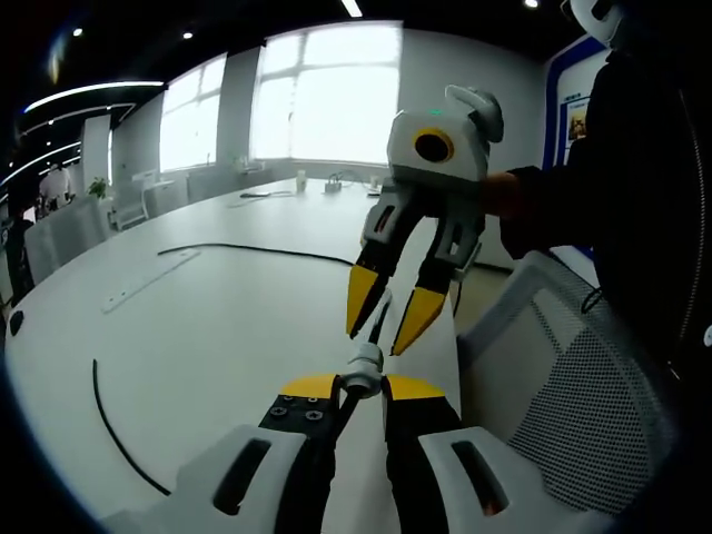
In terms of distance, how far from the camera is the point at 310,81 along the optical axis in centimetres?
203.2

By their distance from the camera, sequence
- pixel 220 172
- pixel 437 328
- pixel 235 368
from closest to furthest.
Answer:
pixel 235 368 < pixel 437 328 < pixel 220 172

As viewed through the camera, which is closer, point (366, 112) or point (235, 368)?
point (235, 368)

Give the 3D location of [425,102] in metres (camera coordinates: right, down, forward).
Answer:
(0.653, -1.653, 1.840)

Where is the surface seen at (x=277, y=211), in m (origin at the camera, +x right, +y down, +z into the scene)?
(-0.326, -0.229, 0.876)

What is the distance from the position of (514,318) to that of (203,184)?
3.268m

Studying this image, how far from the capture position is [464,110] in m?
0.126

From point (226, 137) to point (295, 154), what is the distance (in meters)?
1.173

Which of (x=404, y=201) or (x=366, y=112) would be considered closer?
(x=404, y=201)

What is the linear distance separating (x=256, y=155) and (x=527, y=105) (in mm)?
3254

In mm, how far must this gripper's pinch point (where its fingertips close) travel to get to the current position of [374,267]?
83

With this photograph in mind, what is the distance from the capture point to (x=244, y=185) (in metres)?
2.365

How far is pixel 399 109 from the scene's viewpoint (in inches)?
76.79

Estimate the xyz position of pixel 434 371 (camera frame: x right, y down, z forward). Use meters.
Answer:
(0.092, 0.124, 0.260)

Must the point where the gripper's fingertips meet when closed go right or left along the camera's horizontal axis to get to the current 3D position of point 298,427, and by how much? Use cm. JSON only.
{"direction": "left", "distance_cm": 2.5}

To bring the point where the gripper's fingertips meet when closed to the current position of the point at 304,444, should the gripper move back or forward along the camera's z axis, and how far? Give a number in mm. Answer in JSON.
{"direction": "back", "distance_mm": 60}

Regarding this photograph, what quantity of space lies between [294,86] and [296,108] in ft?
1.048

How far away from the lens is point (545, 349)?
0.571ft

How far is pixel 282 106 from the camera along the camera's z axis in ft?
7.350

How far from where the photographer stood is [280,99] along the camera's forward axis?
7.218 ft

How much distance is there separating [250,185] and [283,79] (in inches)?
56.21

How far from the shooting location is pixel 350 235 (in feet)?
2.221

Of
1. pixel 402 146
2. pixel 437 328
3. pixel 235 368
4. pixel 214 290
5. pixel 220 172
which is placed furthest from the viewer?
pixel 220 172

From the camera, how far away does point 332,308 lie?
361 millimetres

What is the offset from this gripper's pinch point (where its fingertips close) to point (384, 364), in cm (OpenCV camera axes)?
(2.6, 5.6, 15.2)

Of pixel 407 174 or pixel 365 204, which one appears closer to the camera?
pixel 407 174

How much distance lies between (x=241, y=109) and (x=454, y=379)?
3.450m
